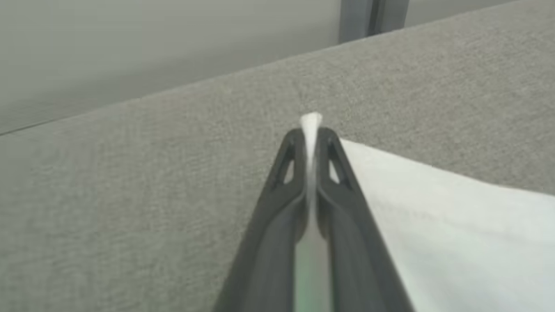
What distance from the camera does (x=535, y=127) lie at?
0.484ft

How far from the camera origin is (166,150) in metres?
0.176

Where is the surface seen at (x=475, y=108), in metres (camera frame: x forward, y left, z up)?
(0.159, -0.099, 0.023)

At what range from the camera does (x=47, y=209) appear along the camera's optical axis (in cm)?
16.9

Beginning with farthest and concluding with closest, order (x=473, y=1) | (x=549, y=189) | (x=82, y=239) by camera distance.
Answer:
(x=473, y=1) → (x=82, y=239) → (x=549, y=189)

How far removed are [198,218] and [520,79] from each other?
175 millimetres

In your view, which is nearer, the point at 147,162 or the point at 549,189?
the point at 549,189

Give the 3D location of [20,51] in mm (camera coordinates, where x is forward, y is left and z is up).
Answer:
(432, 312, 128)

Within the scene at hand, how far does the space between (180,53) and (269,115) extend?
348mm

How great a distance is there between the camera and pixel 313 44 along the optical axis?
0.498 m

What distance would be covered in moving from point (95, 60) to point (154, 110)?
34.1 centimetres

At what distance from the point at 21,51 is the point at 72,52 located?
5.4 centimetres

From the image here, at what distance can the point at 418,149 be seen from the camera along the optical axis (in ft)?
0.499

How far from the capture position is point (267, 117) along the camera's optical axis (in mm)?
178

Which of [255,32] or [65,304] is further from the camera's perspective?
[255,32]

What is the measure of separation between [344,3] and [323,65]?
0.991 ft

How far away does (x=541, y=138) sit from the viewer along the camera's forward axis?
144 millimetres

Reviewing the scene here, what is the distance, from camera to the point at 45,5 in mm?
387

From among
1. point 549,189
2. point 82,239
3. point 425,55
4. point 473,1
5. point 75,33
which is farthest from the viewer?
point 473,1

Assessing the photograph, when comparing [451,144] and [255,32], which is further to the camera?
[255,32]

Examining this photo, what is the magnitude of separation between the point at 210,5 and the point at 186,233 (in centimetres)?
34.8

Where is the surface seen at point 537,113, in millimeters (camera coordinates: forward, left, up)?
(151, -127, 20)

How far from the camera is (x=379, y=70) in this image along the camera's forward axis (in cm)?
18.4
